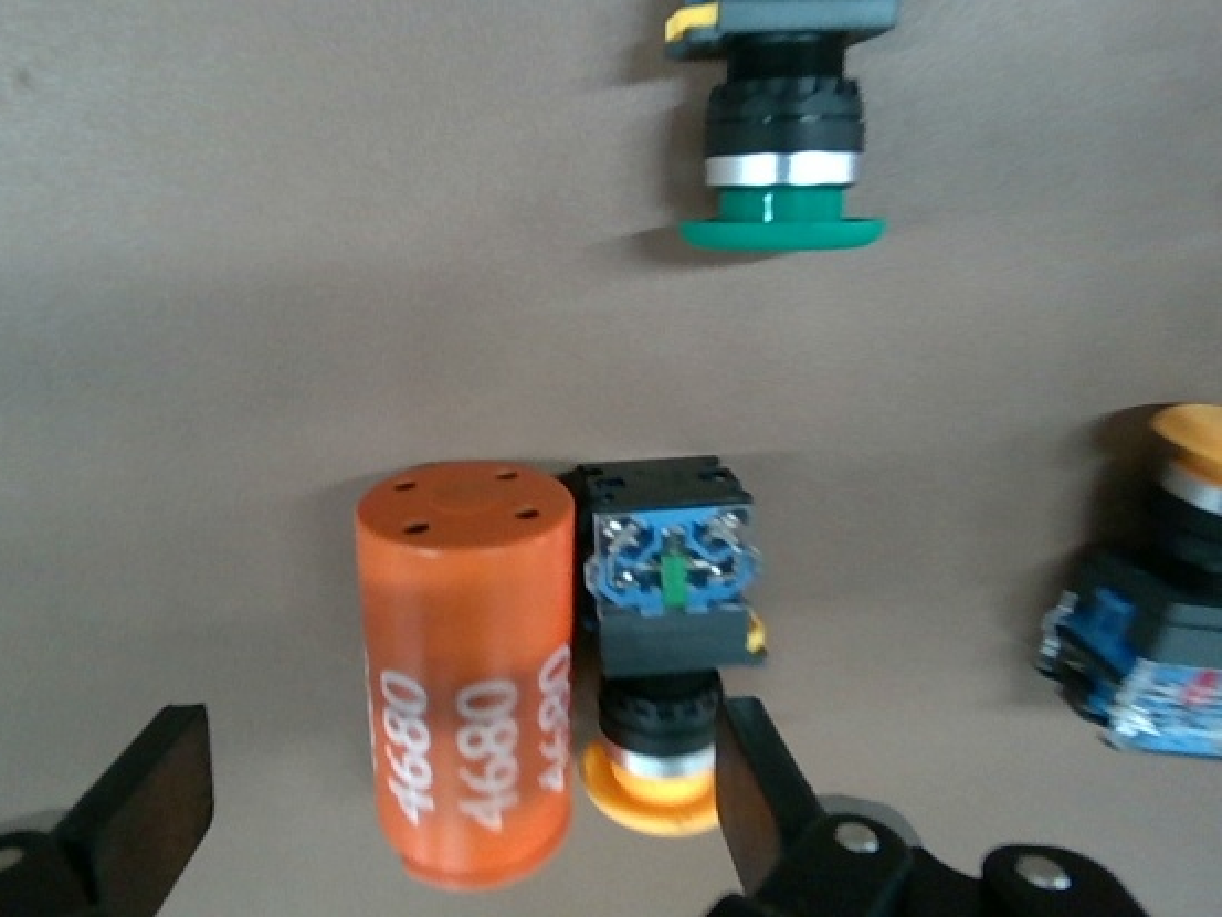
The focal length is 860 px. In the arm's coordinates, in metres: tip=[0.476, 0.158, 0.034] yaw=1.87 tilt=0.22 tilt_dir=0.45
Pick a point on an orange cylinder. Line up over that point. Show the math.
Orange cylinder: at (462, 542)
Going straight down, the gripper lands at: (468, 702)
Gap right in the image ≈ 0.000 m
Gap up in the image ≈ 0.033 m
Image right, in the arm's axes = (cos(yaw), sin(yaw)) = (cos(1.87), sin(1.87)) = (-0.295, 0.956)
Image up, in the arm's axes = (-sin(yaw), cos(yaw)) = (-0.956, -0.295)
Move = gap right · image right + gap up · image up = 0.000 · (-0.295, 0.956) + 0.033 · (-0.956, -0.295) = (-0.032, -0.010) m
New position = tip + move = (0.476, 0.158) + (-0.032, -0.010) = (0.444, 0.148) m
Distance to move = √((-0.032)² + (-0.010)²) = 0.034 m
Already lined up (within 0.02 m)? 0.034 ≥ 0.02, so no
